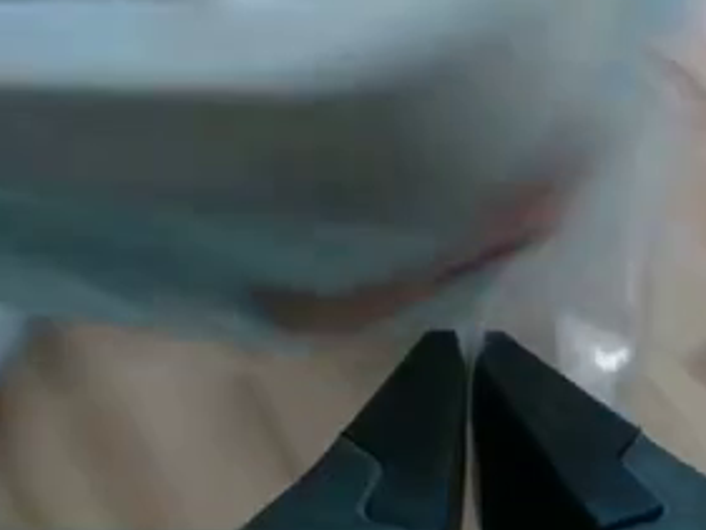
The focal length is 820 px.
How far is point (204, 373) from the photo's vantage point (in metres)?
0.41

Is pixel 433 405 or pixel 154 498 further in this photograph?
pixel 154 498

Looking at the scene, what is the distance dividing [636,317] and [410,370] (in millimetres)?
287

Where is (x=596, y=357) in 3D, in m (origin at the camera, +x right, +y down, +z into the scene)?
(0.107, 0.041, 0.353)

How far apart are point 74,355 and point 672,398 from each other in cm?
29.8

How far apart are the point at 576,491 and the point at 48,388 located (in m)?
0.41

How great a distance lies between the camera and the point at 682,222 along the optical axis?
356 millimetres

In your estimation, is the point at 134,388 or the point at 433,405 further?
the point at 134,388

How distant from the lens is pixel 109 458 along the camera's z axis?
415mm

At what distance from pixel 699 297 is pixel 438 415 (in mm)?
303

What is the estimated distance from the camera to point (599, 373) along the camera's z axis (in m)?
0.35

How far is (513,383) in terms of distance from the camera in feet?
0.28

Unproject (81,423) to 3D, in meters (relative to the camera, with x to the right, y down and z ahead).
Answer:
(-0.138, 0.081, 0.425)

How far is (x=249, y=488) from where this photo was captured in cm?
38.9

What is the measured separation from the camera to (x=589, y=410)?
0.08 m

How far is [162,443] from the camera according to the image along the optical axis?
0.41 meters

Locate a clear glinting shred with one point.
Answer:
(601,352)
